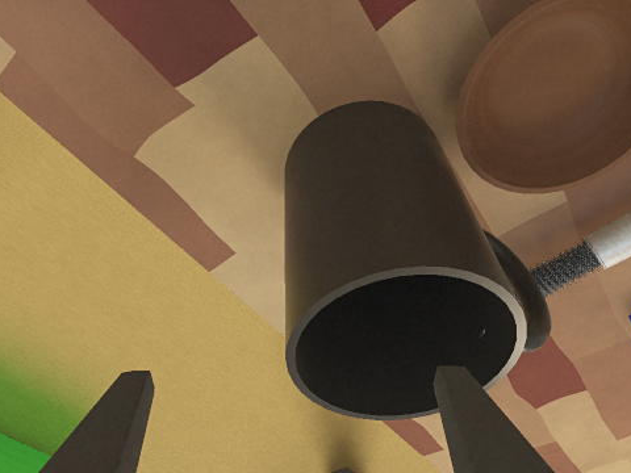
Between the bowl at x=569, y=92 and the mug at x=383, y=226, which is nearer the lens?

the mug

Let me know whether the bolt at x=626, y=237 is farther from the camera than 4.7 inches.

yes

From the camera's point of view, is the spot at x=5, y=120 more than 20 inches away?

yes

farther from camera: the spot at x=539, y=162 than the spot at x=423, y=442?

no

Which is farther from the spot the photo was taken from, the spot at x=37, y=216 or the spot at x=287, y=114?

the spot at x=37, y=216

